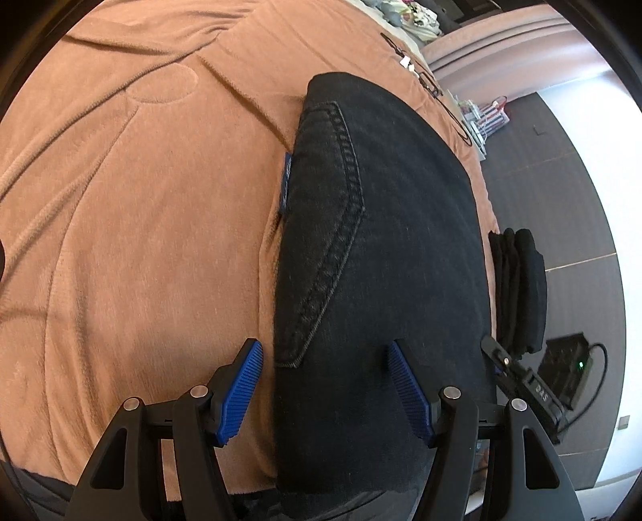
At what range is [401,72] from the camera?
0.35m

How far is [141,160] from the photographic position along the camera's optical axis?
8.7 cm

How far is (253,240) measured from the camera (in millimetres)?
125

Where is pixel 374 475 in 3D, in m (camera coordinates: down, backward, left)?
(0.106, -0.099, -0.029)

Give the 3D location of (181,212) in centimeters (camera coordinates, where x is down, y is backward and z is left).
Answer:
(-3.0, -10.0, 6.5)

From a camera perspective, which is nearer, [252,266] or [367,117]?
[252,266]

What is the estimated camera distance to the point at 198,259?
0.334 feet

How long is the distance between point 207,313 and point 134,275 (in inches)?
1.47

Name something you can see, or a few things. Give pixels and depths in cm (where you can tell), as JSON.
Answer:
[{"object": "orange-brown blanket", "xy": [140, 221], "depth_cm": 8.6}, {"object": "cable", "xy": [605, 369]}]

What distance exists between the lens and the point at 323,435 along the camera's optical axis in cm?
9.3

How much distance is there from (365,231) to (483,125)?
186.9 centimetres

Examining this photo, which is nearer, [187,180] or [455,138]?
[187,180]

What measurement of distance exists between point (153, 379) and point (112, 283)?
0.141 ft

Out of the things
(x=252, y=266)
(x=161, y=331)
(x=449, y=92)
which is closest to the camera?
(x=161, y=331)

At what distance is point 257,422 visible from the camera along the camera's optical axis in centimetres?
10.7

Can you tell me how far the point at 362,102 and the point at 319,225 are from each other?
11.5 cm

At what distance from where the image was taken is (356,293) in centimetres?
11.6

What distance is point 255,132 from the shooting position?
0.14 metres
